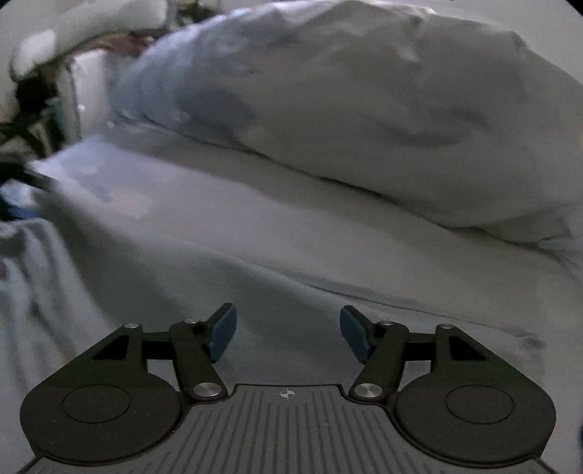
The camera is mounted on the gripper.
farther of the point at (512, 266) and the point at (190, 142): point at (190, 142)
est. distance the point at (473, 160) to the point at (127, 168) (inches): 21.0
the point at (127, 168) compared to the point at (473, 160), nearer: point at (473, 160)
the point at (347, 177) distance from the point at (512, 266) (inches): 10.2
